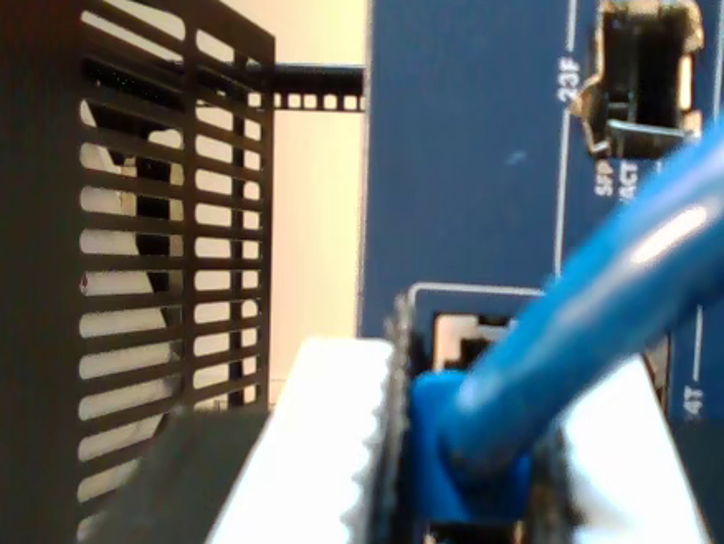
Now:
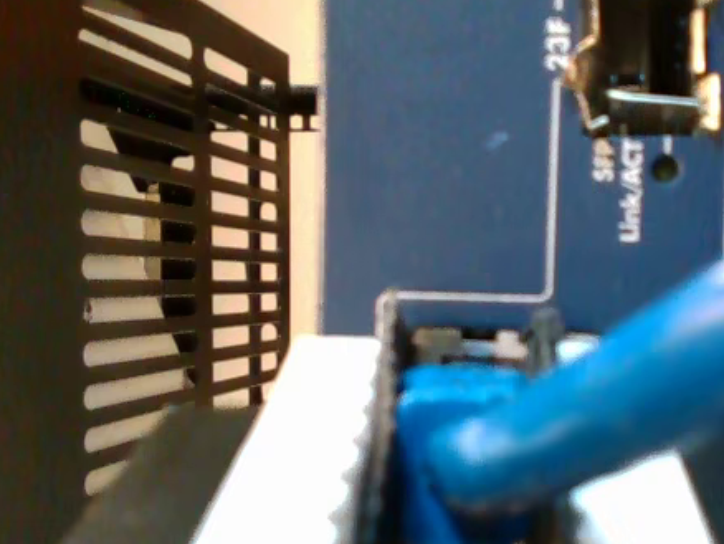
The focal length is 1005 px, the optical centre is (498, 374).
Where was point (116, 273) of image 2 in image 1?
[110, 248]
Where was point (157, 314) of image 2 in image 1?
[146, 287]
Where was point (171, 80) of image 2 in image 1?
[163, 60]
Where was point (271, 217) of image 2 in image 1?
[255, 196]
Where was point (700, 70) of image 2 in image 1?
[686, 106]
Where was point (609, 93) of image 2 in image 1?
[609, 122]
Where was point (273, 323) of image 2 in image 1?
[254, 299]
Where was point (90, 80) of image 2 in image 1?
[90, 60]
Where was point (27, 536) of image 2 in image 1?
[22, 499]
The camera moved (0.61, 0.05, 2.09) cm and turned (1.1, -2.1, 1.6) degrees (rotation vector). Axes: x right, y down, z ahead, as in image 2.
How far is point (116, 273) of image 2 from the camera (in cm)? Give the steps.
Same point in image 1: (110, 248)
Lens distortion: small
With the camera's turn undone = (110, 248) rotated by (-1.1, 2.1, -1.6) degrees = (149, 279)
Disparity in x = 149 - 116 = 33 px
Pixels from centre = 149 - 498 = -349 px
Depth = (focal length * move right - pixels from centre * move ahead) / disparity = (1005 * 0.61 - (-349) * 2.09) / 33 = (613.05 - (-729.41)) / 33 = 1342.46 / 33 = 40.7 cm
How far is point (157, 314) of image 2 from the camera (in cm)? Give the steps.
Same point in image 1: (146, 287)
Lens distortion: small
With the camera's turn undone = (146, 287) rotated by (-1.1, 2.1, -1.6) degrees = (185, 317)
Disparity in x = 185 - 157 = 28 px
Pixels from centre = 185 - 498 = -313 px
Depth = (focal length * move right - pixels from centre * move ahead) / disparity = (1005 * 0.61 - (-313) * 2.09) / 28 = (613.05 - (-654.17)) / 28 = 1267.22 / 28 = 45.3 cm
